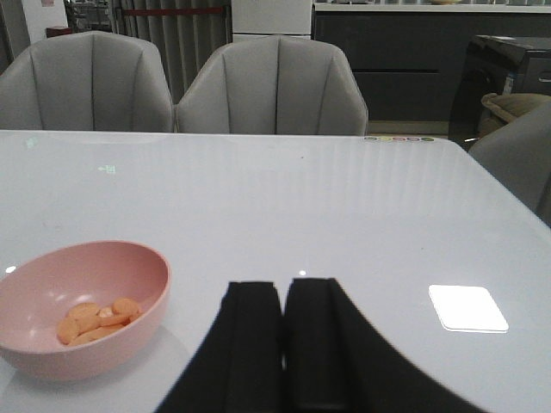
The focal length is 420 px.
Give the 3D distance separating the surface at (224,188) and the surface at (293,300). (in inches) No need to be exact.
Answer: 21in
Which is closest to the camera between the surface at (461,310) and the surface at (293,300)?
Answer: the surface at (293,300)
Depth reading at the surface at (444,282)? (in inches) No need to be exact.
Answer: 17in
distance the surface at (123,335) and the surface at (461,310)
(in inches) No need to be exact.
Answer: 12in
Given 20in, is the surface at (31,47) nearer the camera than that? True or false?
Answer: false
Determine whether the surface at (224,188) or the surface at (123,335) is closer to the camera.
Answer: the surface at (123,335)
